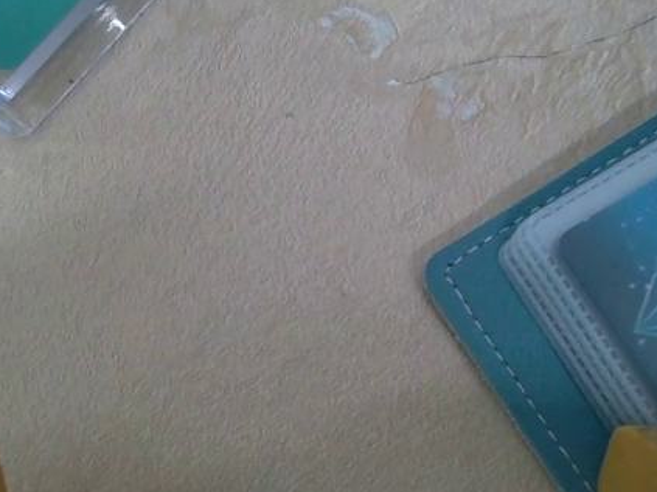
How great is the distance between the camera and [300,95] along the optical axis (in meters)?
0.116

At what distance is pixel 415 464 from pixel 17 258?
83 millimetres

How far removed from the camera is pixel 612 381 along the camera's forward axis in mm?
95

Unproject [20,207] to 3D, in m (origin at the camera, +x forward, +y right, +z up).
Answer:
(0.116, -0.061, 0.008)

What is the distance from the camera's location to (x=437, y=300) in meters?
0.104

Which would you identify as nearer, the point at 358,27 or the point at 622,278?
the point at 622,278

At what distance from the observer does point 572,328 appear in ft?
0.318

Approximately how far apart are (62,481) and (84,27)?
0.087m

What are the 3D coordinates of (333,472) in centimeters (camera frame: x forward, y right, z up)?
(10.3, 0.1, -3.8)

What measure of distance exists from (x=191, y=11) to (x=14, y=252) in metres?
0.060

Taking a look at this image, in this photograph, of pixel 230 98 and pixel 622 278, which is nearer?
pixel 622 278

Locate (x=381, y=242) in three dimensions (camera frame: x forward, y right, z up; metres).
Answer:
(0.110, 0.009, 0.001)

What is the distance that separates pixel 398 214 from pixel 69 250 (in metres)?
0.063

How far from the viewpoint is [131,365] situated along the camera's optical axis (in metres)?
0.108

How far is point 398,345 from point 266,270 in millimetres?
27

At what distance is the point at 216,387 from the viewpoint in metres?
0.107

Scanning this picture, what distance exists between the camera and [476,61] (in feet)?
0.377

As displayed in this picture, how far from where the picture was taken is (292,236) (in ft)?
0.364

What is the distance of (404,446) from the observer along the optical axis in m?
0.103
